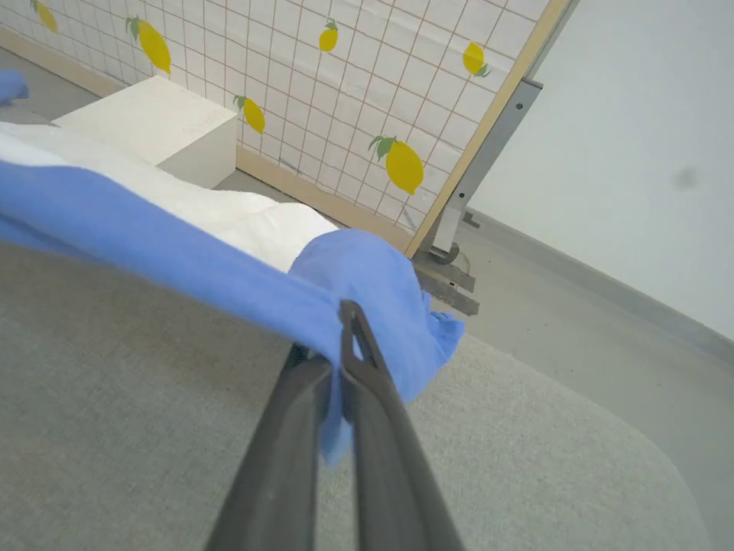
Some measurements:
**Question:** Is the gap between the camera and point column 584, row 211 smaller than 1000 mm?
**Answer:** yes

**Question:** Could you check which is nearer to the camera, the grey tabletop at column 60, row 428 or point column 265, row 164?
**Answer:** The grey tabletop at column 60, row 428 is nearer.

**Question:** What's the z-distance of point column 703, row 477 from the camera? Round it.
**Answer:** Maybe 82 cm.

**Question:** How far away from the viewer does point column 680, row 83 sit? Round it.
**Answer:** Somewhere near 65 cm.

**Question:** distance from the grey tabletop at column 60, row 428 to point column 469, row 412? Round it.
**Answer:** Just about 25 cm.

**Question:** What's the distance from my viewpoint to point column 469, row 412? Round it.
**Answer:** Roughly 28 cm.

